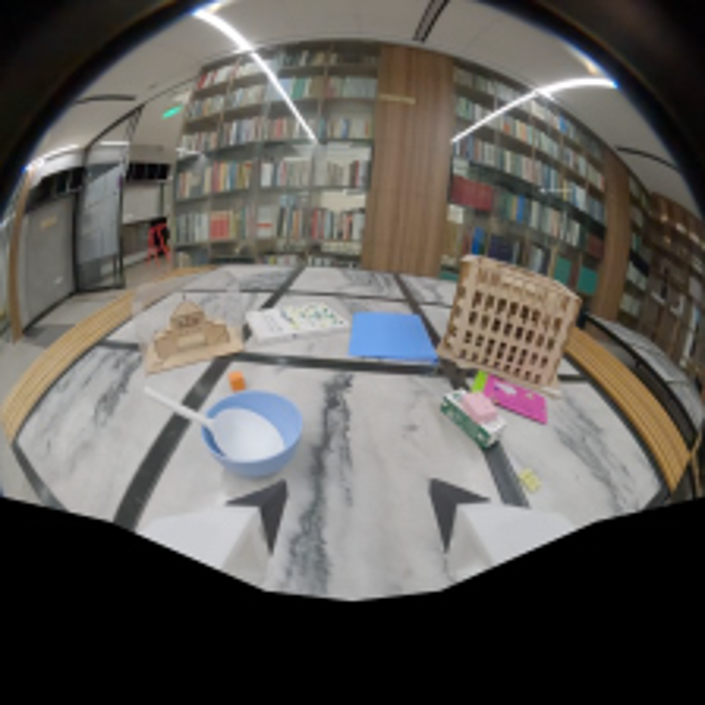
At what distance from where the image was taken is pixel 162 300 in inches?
21.52

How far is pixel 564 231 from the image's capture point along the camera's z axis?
2.00 meters

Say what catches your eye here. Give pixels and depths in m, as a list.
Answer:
- pale blue bowl [259,467]: 0.306 m
- light wooden rack [508,319]: 0.607 m
- pink charger [514,398]: 0.558 m
- green-and-pink box [473,413]: 0.433 m
- table [363,457]: 0.404 m
- blue folder [391,338]: 0.784 m

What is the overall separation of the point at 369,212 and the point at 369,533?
2266 mm

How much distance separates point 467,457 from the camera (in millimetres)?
411

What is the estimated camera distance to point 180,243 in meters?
2.20

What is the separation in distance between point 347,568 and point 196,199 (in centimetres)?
295.1

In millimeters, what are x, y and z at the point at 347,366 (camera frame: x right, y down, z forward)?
(-11, 29, 646)

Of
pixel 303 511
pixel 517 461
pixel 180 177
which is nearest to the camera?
pixel 303 511

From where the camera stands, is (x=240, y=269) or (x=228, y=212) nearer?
(x=240, y=269)

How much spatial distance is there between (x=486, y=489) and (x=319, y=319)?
26.02 inches

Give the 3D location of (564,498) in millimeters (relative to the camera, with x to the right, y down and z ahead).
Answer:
(361, 246, 306)

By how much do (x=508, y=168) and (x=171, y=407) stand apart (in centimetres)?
290.3

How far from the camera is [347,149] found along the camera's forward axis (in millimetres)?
1846

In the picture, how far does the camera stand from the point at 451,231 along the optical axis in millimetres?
2128

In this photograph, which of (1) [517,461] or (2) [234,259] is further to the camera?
(2) [234,259]

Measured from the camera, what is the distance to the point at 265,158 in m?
1.89

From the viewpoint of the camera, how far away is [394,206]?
203.0 cm
